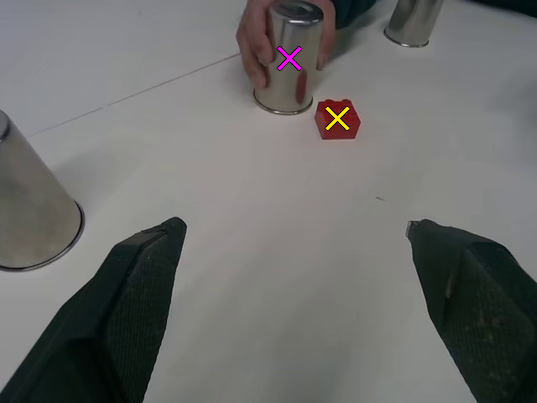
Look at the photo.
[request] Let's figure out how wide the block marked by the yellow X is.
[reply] 40 mm
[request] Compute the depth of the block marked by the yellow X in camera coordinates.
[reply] 291 mm
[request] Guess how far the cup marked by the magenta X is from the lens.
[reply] 291 mm
